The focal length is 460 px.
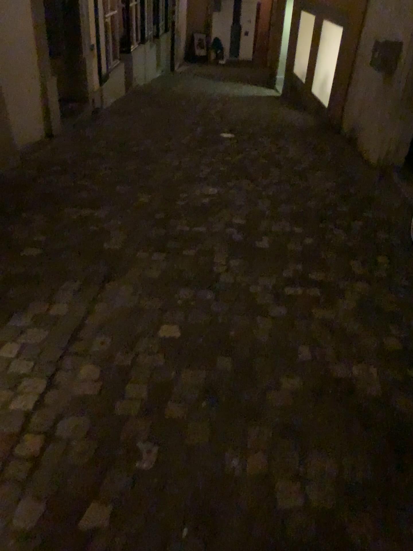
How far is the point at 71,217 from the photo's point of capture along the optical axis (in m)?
3.09

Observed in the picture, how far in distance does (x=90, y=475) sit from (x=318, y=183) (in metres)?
3.45

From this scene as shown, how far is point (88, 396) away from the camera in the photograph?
5.50 feet

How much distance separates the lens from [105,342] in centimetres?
196

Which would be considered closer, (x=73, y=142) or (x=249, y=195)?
(x=249, y=195)

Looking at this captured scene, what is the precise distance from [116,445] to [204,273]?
3.98ft

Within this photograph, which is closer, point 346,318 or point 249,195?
point 346,318

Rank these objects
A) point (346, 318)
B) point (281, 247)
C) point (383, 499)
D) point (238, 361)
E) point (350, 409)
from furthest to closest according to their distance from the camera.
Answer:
point (281, 247)
point (346, 318)
point (238, 361)
point (350, 409)
point (383, 499)

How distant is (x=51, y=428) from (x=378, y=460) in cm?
108

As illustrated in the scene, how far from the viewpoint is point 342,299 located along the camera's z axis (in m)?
2.37

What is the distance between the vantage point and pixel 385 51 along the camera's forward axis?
4.43 meters

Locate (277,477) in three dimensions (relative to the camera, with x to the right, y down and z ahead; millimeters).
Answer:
(218, 630, 1390)

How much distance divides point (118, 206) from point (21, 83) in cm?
164

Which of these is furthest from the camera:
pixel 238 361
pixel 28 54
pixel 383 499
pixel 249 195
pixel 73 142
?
pixel 73 142

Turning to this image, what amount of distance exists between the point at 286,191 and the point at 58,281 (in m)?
2.26

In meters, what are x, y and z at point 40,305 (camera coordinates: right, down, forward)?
(-0.78, 0.17, 2.16)

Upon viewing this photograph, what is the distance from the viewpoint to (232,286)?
2426 millimetres

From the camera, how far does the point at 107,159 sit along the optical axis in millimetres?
4383

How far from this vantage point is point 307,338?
2047 mm

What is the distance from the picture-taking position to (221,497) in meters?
1.33

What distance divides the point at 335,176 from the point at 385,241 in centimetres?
151

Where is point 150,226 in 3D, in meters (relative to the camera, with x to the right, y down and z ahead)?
(-0.37, -0.29, 3.08)

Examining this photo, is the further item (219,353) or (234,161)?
(234,161)
